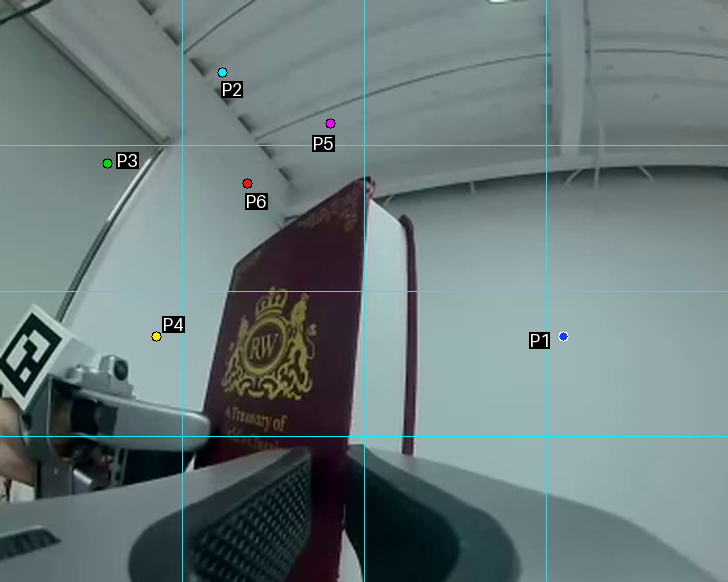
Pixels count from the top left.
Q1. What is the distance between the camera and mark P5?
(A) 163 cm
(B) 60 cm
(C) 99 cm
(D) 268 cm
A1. (A)

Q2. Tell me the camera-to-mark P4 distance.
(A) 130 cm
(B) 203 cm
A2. (A)

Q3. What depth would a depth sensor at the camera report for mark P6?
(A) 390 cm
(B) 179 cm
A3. (B)

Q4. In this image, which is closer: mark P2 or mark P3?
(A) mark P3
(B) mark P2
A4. (A)

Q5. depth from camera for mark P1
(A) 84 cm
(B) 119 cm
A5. (B)

